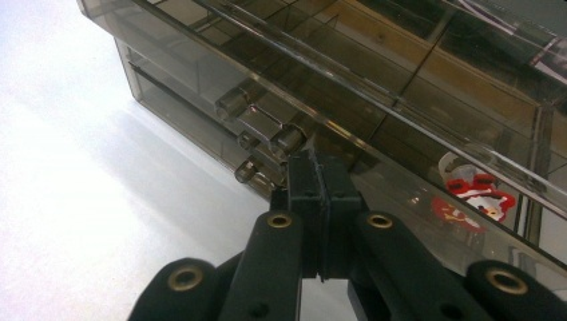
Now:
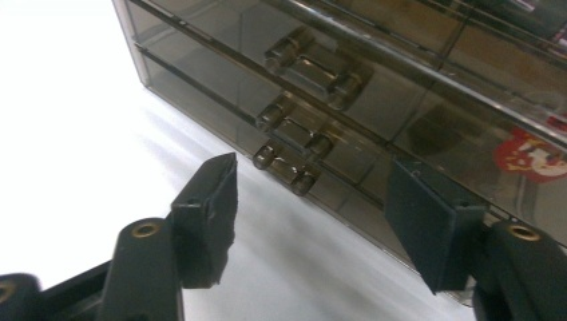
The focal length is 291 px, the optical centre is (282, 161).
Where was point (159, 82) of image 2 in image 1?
[150, 97]
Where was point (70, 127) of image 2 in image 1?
[62, 137]
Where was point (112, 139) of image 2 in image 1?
[103, 150]
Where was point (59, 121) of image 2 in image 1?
[52, 130]
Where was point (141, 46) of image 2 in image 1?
[134, 64]
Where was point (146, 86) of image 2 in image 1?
[138, 100]
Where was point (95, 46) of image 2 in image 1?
[91, 59]
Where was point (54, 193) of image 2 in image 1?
[43, 199]
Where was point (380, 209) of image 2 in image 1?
hidden
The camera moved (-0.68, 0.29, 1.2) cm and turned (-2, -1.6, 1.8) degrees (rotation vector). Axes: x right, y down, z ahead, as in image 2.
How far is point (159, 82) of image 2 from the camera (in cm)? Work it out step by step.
In image 1: (150, 97)
Lens distortion: small
With the camera's turn undone = (150, 97) rotated by (2, 1.6, -1.8) degrees = (157, 91)
Shift in y = 91 - 82 = 9 px, too small to triangulate
Depth by eye ~ 17.8 cm
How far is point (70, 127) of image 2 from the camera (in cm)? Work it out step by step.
In image 1: (62, 137)
Lens distortion: small
With the camera's turn undone = (62, 137) rotated by (2, 1.6, -1.8) degrees = (73, 134)
Shift in y = 134 - 127 = 7 px, too small to triangulate
Depth by eye ~ 17.1 cm
